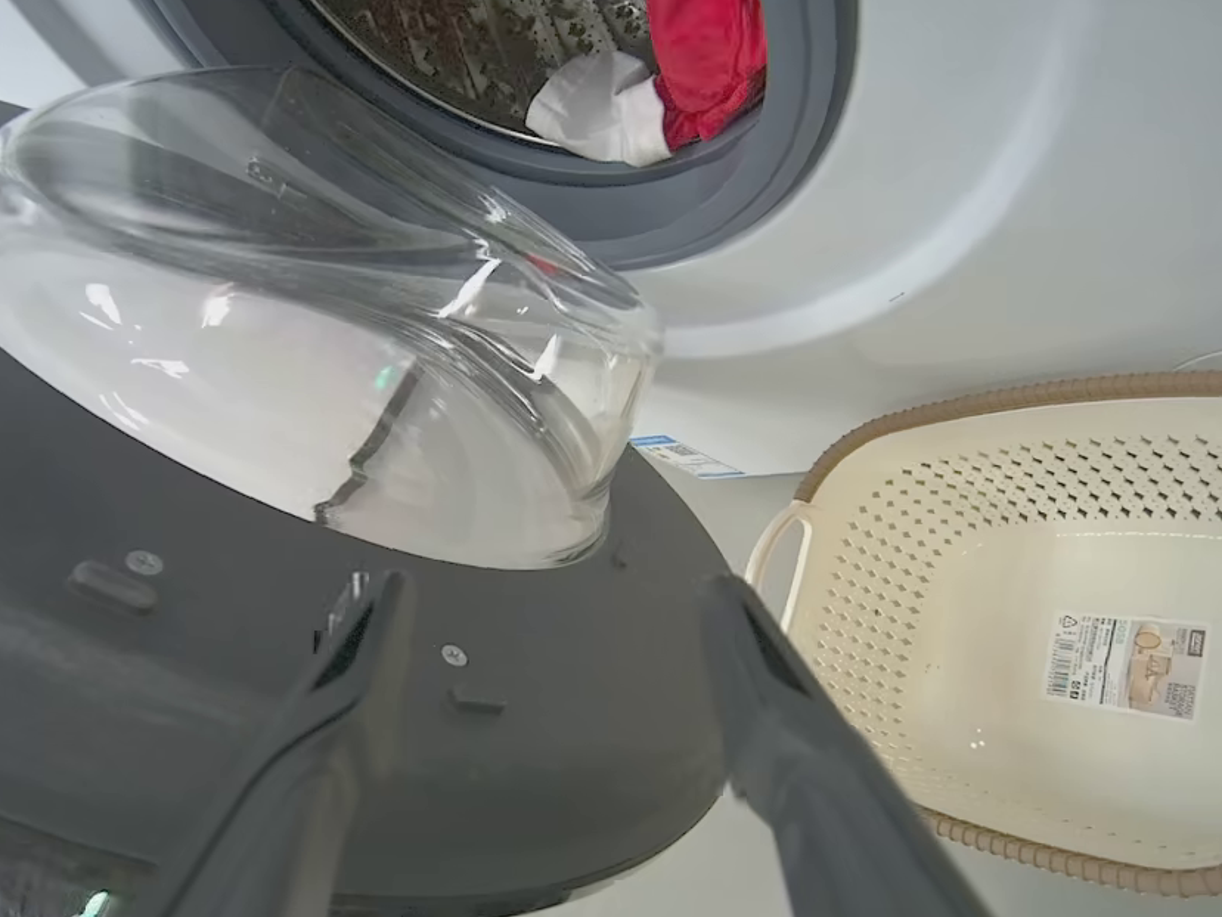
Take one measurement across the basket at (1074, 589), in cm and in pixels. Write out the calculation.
True size: about 23.6 cm
Opposite edges: (1074, 381), (1074, 876)
Size in pixels = 876 - 381 = 495 px
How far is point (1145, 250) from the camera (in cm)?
27.9
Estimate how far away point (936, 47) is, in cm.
24.8
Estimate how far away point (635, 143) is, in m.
0.429
